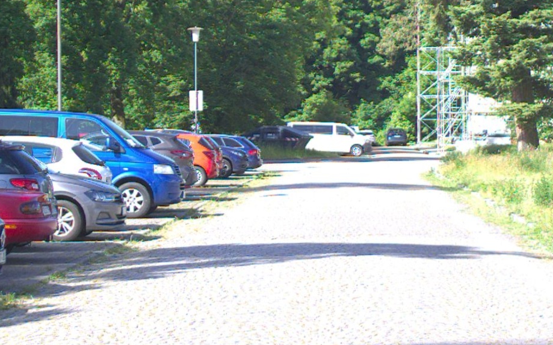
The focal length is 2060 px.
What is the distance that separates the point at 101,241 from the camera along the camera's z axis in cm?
2994

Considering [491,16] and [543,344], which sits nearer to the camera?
[543,344]

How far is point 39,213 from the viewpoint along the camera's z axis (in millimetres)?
24124

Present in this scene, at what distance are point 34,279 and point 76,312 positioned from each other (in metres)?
4.09

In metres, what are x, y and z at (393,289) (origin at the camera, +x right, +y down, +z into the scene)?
(1.12, 1.11, 19.66)

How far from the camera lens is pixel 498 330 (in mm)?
15933

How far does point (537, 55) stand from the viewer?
76587 mm

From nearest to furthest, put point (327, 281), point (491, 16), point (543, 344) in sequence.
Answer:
point (543, 344), point (327, 281), point (491, 16)

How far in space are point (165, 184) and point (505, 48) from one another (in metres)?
42.3

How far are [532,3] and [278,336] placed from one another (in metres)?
63.7

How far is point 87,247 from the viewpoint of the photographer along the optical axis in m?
28.4

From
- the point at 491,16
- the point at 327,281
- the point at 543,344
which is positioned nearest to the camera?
the point at 543,344

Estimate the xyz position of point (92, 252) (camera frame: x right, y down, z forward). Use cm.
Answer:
(-243, 105, 2724)

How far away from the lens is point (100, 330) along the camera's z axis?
1614 cm

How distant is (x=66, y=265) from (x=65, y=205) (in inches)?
30.3

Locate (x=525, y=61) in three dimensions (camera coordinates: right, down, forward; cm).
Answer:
(926, -410, 7691)

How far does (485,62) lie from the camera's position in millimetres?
78807

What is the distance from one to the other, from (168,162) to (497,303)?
19.7 metres

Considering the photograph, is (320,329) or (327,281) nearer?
(320,329)

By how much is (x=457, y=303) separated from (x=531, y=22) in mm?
59878

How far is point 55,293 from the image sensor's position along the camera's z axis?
20.7 meters

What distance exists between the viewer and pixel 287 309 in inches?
698
